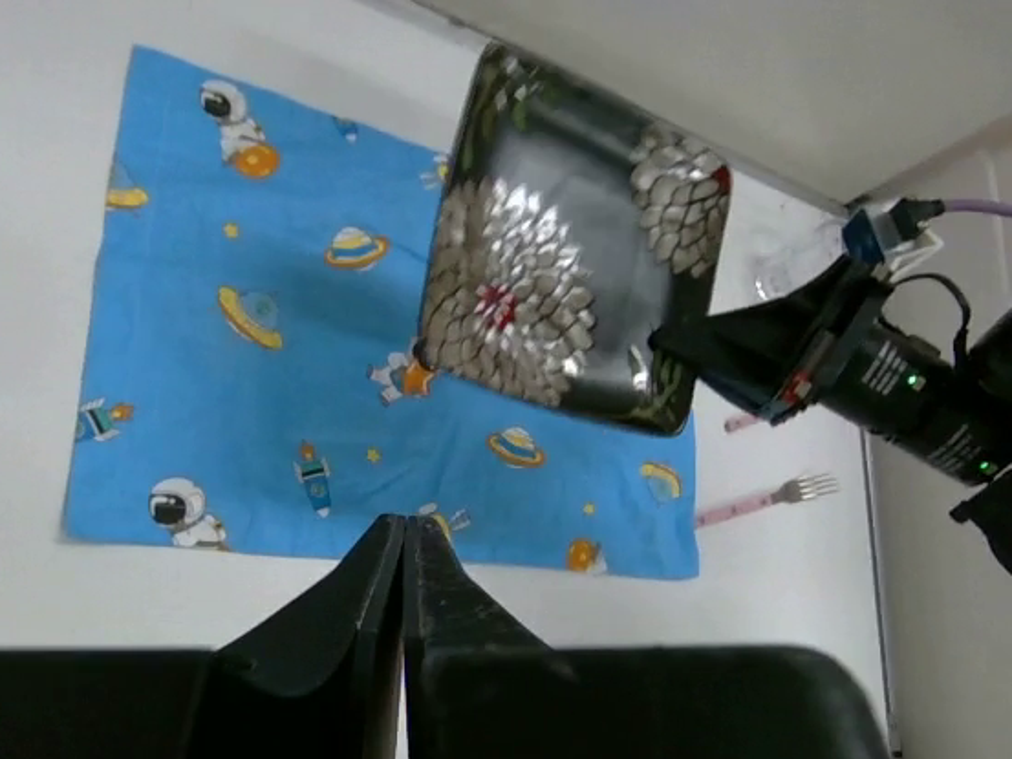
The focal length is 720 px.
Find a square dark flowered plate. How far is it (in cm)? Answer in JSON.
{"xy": [582, 214], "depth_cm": 42.0}
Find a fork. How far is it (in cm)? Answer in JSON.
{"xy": [802, 489], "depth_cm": 77.4}
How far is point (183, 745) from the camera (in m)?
0.03
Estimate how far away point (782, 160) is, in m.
0.87
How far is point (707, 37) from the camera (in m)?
0.69
